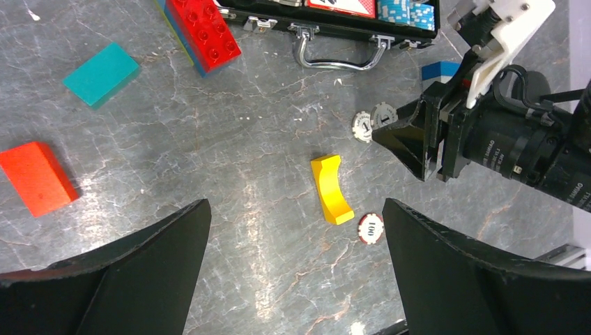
Distance, the orange block @ 37,178 to the yellow curved block @ 332,189?
[A] 0.267m [B] 0.106m [C] 0.424m [D] 0.168m
A
For this image, determine the depth of the yellow curved block @ 332,189.
[A] 0.780m [B] 0.353m [C] 0.525m [D] 0.238m
B
Please give distance of the surface at 511,162 from the surface at 88,15.
[A] 0.356m [B] 0.120m [C] 0.248m [D] 0.172m
A
I'm trying to figure out if the surface at 145,311 or the surface at 447,26 is closer to the camera. Which?
[A] the surface at 145,311 [B] the surface at 447,26
A
How far is the teal block @ 101,73 from me, looking through this camera?
[A] 0.116m [B] 0.234m [C] 0.057m [D] 0.473m
B
Report the depth value at the orange block @ 37,178.
[A] 0.133m [B] 0.082m [C] 0.050m [D] 0.218m
D
Can you tell me which is farther away, the surface at 546,86 or the surface at 511,162?
[A] the surface at 546,86 [B] the surface at 511,162
A
